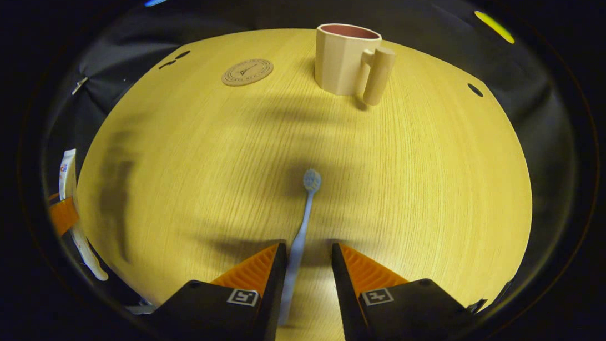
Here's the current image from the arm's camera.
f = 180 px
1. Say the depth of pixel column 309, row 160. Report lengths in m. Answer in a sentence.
Pixel column 309, row 160 is at a depth of 0.172 m.
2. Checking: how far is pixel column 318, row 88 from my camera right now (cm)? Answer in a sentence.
Seen from the camera, pixel column 318, row 88 lies at a depth of 21.7 cm.
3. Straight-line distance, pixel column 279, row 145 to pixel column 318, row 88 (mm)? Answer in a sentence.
A straight line from pixel column 279, row 145 to pixel column 318, row 88 would be 112 mm long.
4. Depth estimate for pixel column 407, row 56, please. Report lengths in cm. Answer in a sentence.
From the lens, pixel column 407, row 56 is about 26.7 cm away.
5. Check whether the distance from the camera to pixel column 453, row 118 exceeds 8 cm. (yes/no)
yes
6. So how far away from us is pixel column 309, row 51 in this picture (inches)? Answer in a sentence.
Pixel column 309, row 51 lies at roughly 10.6 in from the camera.
